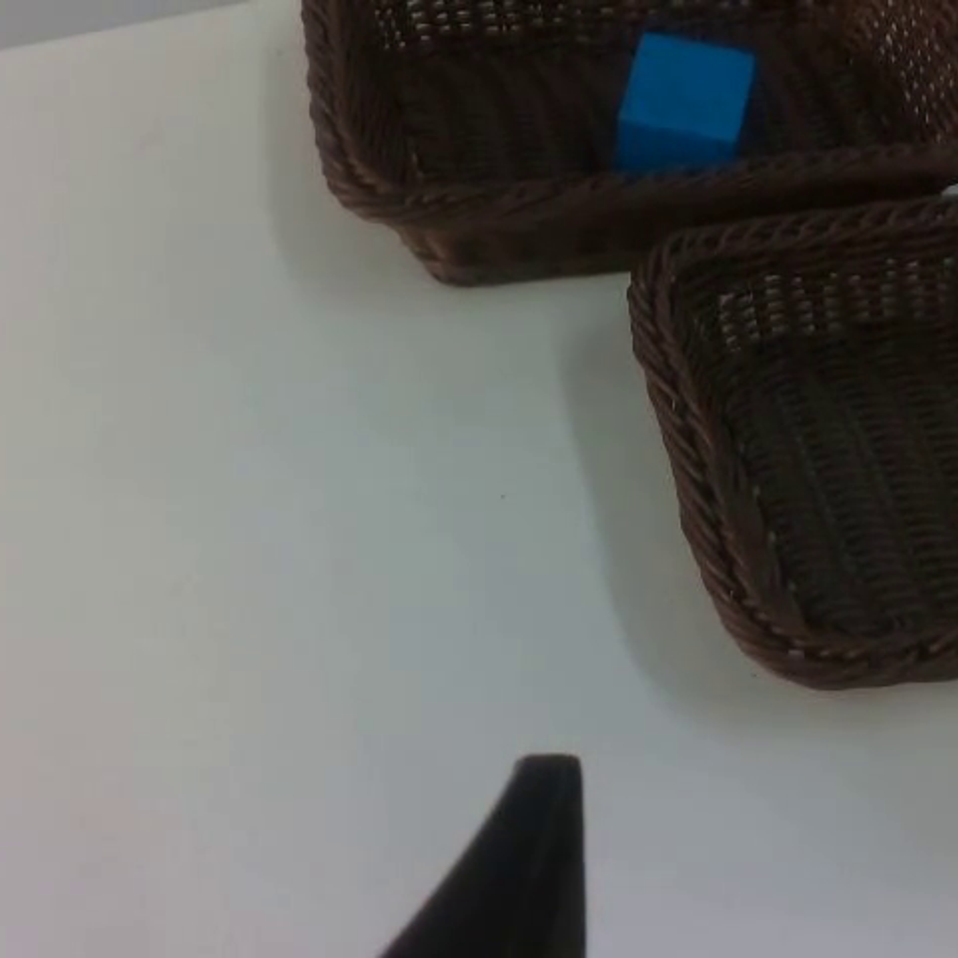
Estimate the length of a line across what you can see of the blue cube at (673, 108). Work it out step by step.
Actual size ≈ 4.8 cm
Opposite edges: (625, 98), (742, 123)
Size in pixels = √((742 - 625)² + (123 - 98)²) = 120 px
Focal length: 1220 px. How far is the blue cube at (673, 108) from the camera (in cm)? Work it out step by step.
Distance from the camera = focal length × actual size / size in pixels = 1220 × 4.8 / 120 = 48.8 cm
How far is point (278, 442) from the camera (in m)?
0.478
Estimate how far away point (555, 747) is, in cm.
41.4
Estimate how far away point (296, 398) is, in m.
0.490
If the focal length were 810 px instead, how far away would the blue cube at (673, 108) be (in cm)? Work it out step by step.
Distance from the camera = focal length × actual size / size in pixels = 810 × 4.8 / 120 = 32.4 cm
